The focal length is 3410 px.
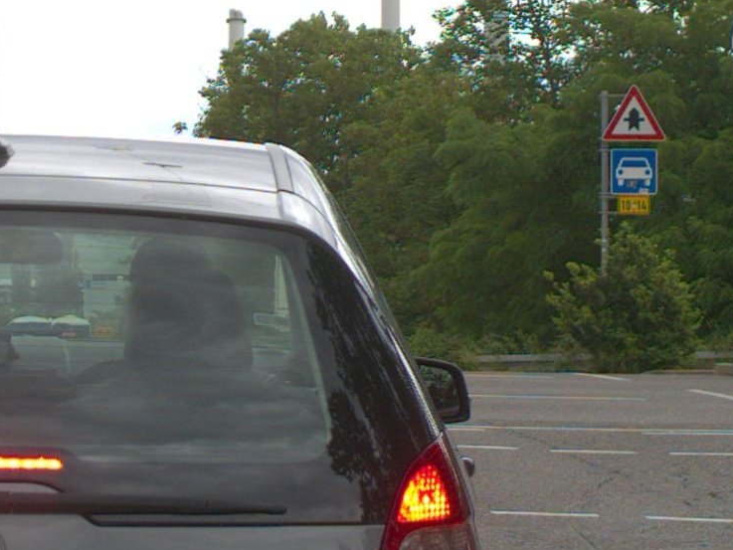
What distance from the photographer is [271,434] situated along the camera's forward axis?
5196 millimetres

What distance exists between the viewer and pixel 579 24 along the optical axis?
75583 millimetres

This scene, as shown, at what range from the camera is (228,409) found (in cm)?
527

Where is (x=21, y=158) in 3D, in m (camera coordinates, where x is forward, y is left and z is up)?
(5.81, 0.59, 0.20)

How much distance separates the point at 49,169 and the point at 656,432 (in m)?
15.9

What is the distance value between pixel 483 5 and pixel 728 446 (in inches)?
2196

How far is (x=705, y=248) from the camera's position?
5573 centimetres

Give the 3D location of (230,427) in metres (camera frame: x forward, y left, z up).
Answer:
(5.54, 0.22, -0.25)

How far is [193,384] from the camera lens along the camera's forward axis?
241 inches

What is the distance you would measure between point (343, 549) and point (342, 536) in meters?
0.03

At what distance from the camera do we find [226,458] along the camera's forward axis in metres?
5.22

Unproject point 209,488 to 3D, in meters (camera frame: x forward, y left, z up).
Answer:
(5.40, 0.25, -0.34)

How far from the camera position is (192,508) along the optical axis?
508 centimetres

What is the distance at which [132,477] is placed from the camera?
541 cm

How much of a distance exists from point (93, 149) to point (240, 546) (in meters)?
1.23

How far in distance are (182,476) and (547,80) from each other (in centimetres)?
6804

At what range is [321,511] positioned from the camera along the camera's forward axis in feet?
16.8
